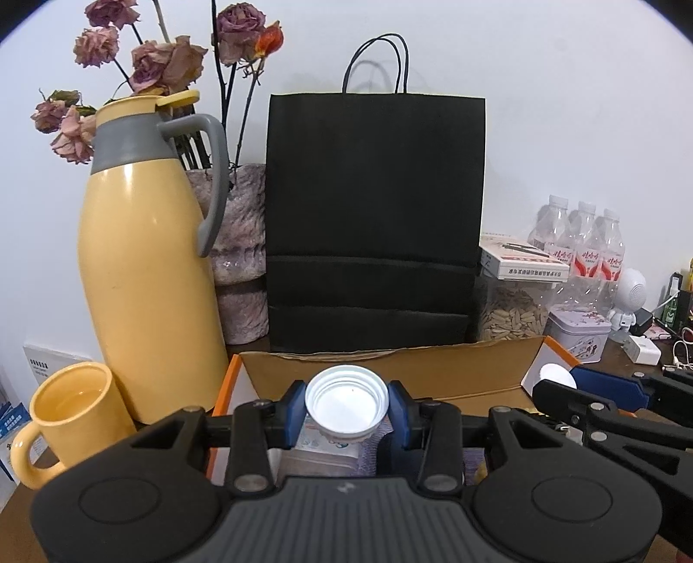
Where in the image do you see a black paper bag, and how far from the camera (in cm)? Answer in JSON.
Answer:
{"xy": [373, 217], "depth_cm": 35.5}

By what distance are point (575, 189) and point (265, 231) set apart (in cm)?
49.0

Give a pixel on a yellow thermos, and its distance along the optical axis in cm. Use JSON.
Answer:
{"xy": [147, 277], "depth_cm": 23.1}

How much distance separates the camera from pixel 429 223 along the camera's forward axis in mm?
348

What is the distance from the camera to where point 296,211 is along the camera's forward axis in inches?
14.17

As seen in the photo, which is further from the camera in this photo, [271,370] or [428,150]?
[428,150]

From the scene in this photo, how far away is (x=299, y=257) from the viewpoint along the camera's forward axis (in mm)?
380

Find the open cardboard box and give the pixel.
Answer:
(390, 373)

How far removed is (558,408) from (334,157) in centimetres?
32.5

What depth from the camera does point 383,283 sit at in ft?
1.258

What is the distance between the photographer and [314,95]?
0.309m

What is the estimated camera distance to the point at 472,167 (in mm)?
310

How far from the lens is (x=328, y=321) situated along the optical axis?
1.328 feet

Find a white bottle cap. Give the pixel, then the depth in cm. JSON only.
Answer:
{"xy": [345, 405], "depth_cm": 14.4}

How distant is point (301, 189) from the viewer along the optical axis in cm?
34.9

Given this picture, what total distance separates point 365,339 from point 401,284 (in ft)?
0.275

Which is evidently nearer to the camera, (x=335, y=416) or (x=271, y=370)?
(x=335, y=416)

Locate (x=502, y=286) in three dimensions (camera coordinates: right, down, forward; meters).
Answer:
(0.193, -0.032, 0.366)

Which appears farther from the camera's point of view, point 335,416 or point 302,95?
point 302,95

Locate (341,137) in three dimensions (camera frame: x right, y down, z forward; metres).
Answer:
(-0.006, -0.198, 0.325)

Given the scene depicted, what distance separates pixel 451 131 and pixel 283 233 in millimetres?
228
